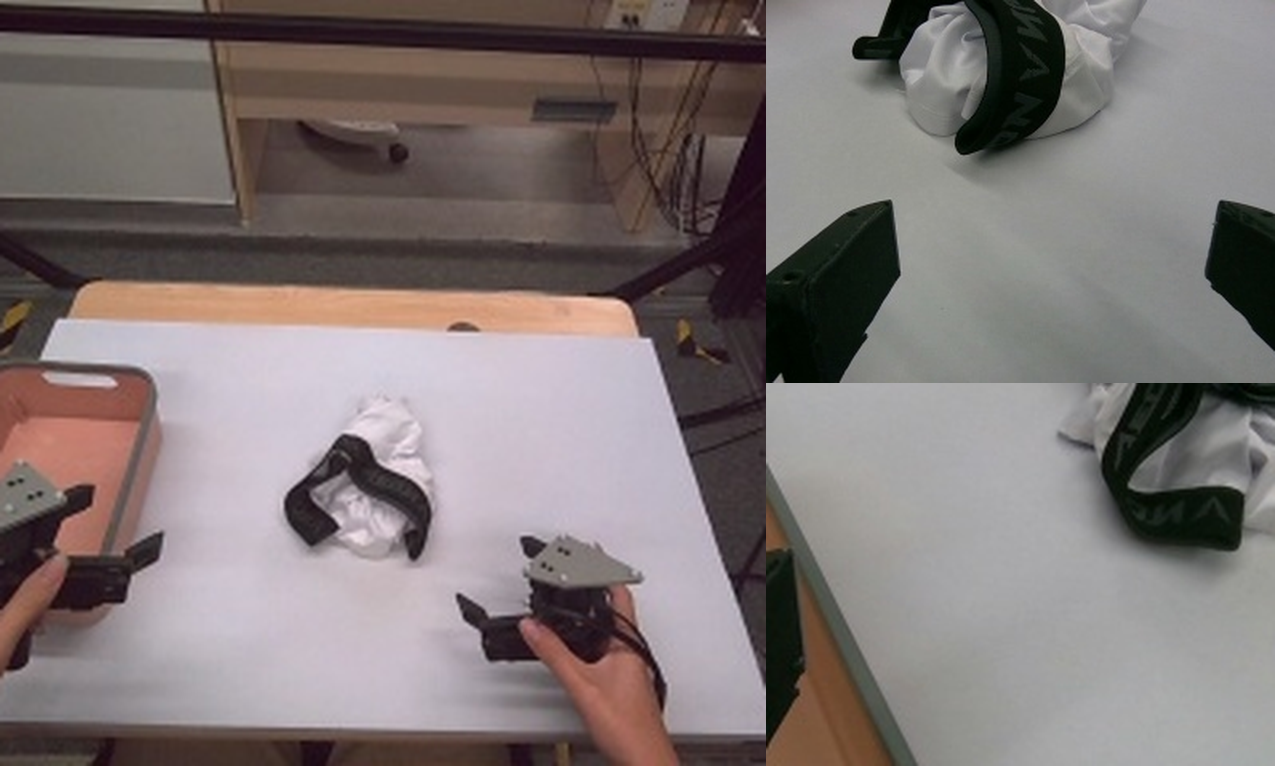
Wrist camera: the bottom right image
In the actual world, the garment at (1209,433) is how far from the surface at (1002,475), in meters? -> About 0.107 m.
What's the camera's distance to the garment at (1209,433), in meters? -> The garment at (1209,433) sits about 0.281 m away.
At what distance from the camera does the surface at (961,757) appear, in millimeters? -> Looks like 206 mm.
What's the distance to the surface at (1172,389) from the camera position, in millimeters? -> Approximately 255 mm.
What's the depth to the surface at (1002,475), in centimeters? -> Around 30.0 cm.
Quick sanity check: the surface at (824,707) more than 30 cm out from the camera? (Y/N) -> N
